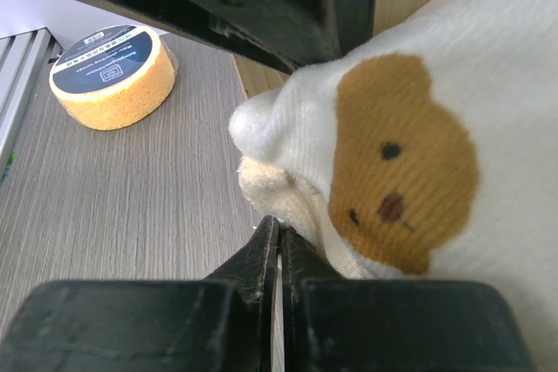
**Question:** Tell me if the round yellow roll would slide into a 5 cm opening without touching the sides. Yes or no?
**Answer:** No.

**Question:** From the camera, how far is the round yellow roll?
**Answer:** 28.9 cm.

